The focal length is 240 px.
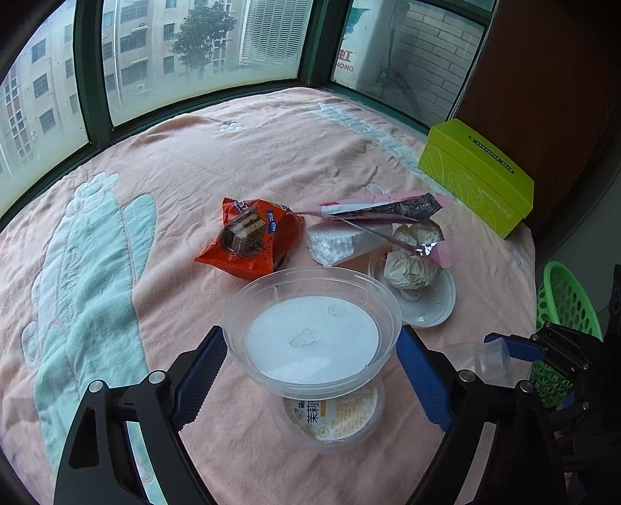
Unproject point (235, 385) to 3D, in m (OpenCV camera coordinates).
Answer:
(-0.053, 0.086, 0.149)

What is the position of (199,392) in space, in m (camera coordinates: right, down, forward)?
(-0.043, 0.050, 0.076)

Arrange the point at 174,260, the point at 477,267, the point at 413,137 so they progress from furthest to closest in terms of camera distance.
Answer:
the point at 413,137, the point at 477,267, the point at 174,260

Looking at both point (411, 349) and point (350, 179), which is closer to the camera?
point (411, 349)

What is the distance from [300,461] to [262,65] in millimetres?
774

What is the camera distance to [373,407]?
128mm

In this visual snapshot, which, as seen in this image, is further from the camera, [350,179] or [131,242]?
[350,179]

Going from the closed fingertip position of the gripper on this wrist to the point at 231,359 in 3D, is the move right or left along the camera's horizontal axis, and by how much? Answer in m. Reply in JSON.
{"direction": "left", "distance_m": 0.058}

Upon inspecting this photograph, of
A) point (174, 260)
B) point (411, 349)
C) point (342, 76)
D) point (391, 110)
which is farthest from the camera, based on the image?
point (342, 76)

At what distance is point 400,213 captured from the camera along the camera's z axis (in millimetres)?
170

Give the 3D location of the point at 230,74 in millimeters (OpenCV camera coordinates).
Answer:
(-198, -477, 432)

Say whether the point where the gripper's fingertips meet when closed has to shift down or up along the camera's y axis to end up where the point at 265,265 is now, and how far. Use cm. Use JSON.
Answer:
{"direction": "up", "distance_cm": 3.4}

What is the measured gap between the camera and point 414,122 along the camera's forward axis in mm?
533

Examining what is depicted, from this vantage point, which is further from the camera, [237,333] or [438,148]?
[438,148]

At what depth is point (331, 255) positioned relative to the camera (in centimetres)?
18.5

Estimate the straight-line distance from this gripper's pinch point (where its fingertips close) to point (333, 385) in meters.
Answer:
0.040

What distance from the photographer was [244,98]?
0.456m

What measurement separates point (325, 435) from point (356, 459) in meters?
0.045

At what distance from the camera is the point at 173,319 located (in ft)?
0.546

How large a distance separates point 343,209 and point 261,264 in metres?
0.076

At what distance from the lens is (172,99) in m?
0.372

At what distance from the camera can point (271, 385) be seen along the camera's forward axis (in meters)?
0.099

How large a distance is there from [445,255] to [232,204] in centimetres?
19.0

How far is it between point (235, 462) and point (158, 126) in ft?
1.610

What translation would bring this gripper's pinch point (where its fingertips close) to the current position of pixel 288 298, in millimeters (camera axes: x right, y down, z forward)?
(-14, -12, 24)

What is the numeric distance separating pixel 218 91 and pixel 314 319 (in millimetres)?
594

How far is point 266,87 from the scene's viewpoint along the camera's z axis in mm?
511
